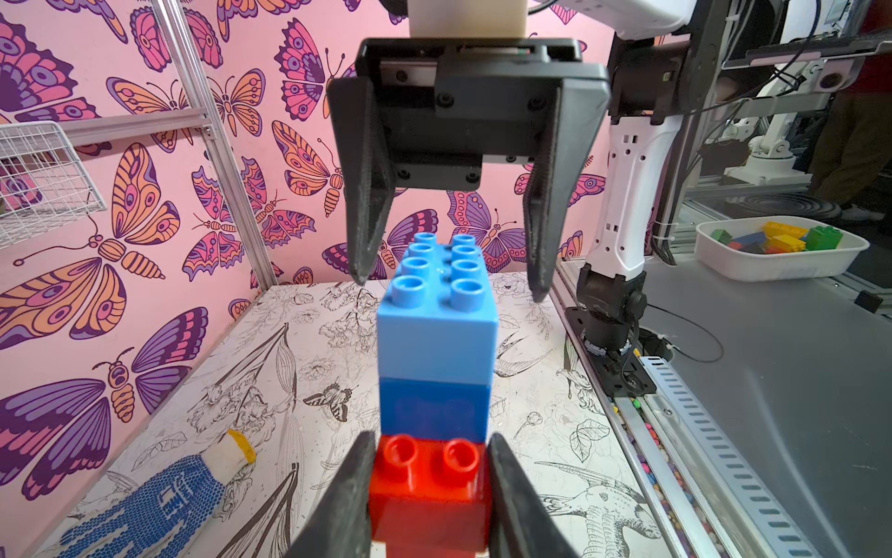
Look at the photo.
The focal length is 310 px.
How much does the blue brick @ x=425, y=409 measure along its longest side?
3.1 cm.

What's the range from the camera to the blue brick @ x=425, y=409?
8.9 cm.

